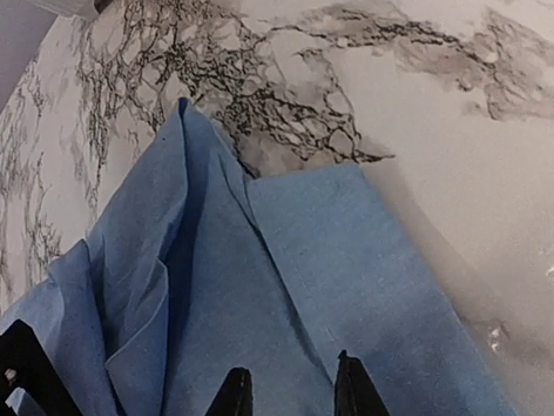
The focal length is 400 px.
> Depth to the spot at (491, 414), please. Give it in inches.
About 3.5 inches.
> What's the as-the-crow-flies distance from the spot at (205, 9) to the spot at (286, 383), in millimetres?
I get 219 millimetres.
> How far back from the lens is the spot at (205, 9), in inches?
9.3 inches from the camera.
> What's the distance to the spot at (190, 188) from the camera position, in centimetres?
17.0 centimetres.
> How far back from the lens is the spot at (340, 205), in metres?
Approximately 0.133 metres.
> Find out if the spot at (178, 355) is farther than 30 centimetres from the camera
no
